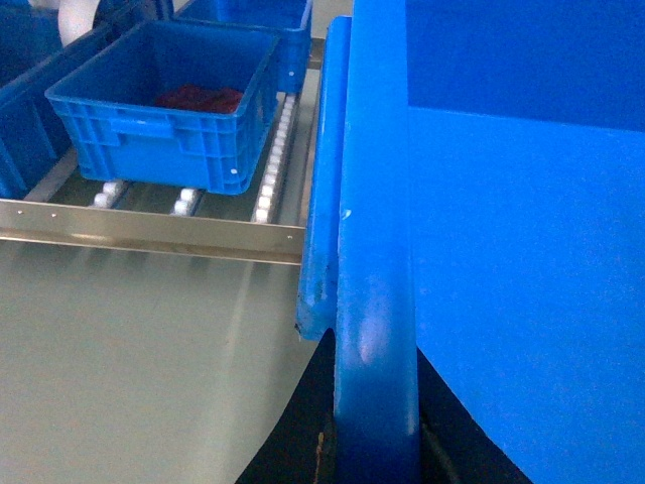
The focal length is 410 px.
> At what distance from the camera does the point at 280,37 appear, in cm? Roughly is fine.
98 cm
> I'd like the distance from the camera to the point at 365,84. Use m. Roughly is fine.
0.10 m
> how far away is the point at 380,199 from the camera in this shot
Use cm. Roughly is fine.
9 cm
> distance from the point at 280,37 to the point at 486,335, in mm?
959 mm
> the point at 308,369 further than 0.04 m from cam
yes
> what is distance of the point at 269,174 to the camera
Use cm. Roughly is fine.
87 cm
